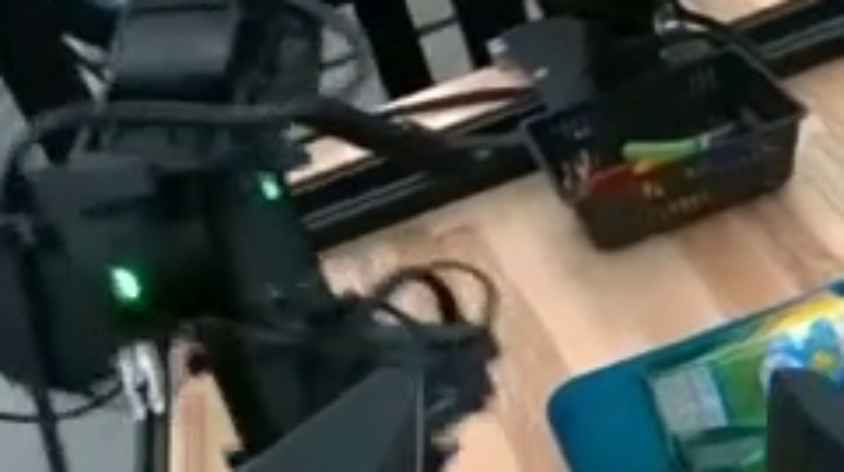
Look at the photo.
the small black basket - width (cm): 16
